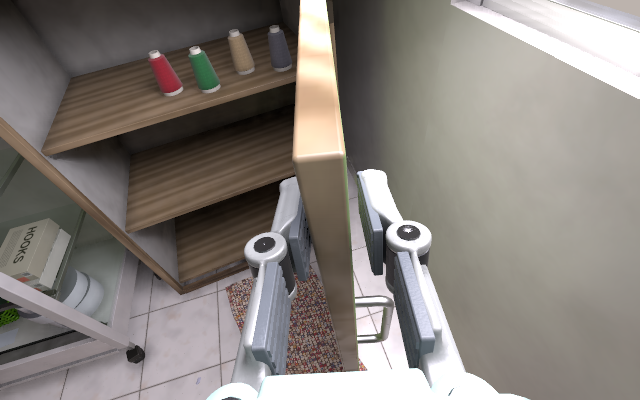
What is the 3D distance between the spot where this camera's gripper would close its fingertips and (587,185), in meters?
0.42

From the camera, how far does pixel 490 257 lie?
2.091ft

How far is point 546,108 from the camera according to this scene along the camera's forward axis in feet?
1.36

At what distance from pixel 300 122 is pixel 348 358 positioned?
0.759 ft

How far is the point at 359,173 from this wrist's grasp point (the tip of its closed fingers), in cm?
2.2

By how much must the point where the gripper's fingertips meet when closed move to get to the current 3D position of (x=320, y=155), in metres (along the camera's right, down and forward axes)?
(-0.007, -0.019, -0.050)

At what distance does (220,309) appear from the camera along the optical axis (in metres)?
1.26

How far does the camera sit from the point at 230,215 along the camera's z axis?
4.986ft

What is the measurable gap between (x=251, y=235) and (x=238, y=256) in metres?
0.12

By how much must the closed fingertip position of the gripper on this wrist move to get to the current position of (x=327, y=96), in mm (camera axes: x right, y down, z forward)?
(-4, -42, -30)

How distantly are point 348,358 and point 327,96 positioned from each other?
23.3 cm

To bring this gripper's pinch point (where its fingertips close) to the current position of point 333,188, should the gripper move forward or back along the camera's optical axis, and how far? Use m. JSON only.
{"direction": "back", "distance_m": 0.041}

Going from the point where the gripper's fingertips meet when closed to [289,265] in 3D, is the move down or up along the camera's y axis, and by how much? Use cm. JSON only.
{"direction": "down", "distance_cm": 1.8}

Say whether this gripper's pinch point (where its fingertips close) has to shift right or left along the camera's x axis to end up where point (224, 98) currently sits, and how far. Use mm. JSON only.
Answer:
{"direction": "left", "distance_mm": 272}

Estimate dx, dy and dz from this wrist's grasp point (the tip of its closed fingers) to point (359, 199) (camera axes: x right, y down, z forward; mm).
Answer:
(12, -6, 3)

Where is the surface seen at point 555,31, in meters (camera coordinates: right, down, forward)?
(0.323, -0.231, 0.408)

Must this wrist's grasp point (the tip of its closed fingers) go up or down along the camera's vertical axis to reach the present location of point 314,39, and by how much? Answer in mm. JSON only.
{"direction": "up", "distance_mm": 81}

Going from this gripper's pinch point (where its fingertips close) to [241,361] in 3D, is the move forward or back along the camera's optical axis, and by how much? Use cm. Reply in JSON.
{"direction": "back", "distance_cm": 5.8}

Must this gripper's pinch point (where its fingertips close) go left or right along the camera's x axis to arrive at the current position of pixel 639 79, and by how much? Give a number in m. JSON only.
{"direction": "right", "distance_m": 0.349}

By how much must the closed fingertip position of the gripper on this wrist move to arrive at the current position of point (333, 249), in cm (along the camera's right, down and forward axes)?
(-0.1, 1.5, -1.3)
